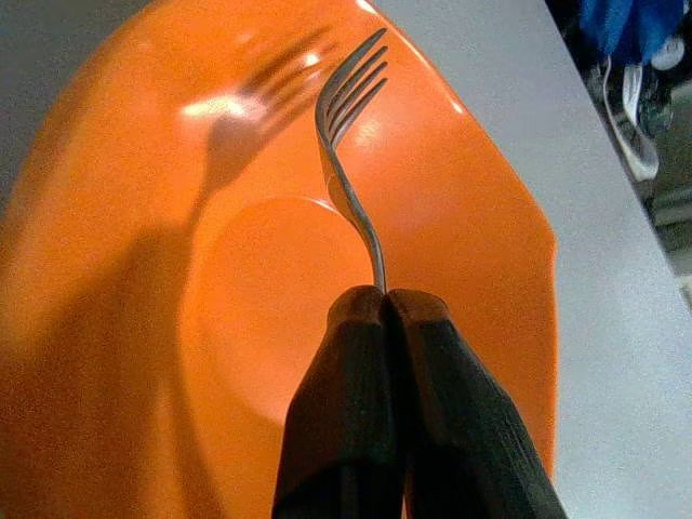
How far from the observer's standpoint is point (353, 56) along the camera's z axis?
152mm

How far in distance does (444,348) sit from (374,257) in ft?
0.18

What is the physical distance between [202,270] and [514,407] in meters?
0.11

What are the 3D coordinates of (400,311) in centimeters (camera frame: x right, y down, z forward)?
(0.9, 1.0, 8.1)

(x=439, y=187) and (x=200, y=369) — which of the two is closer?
(x=200, y=369)

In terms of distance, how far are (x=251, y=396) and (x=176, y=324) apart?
33 millimetres

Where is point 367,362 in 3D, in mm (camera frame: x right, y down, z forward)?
(3, 16, 68)

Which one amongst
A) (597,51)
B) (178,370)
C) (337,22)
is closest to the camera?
(178,370)

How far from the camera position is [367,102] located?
162mm

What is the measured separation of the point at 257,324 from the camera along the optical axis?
0.15 m

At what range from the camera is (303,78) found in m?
0.17

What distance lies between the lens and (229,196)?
6.01 inches

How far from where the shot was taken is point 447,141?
0.590 ft

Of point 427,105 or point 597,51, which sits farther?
point 597,51

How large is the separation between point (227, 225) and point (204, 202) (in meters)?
0.01

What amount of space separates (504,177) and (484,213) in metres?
0.02

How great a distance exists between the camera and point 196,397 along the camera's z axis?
128 millimetres

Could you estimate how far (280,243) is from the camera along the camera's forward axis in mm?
162

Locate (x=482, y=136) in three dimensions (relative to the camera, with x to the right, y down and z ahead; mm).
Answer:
(54, -50, 177)

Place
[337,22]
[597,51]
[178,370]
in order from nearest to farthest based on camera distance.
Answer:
[178,370] < [337,22] < [597,51]

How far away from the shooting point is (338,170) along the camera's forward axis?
132 millimetres
